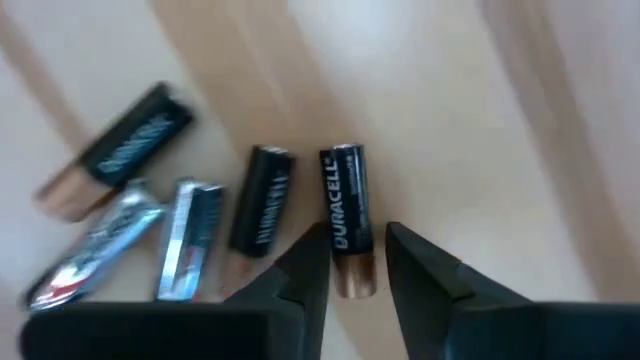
Is the black-and-copper battery at (343, 163) more than 3 centimetres wide, edge to edge? Write 1 for yes and 0 for no.
Answer:
0
Estimate the actual length of the black-and-copper battery at (343, 163). Give it in centimetres. Number only.
Answer:
4.9
Say the depth of the black-and-copper battery at (343, 163). Give it in centimetres. Number only.
Answer:
9.6
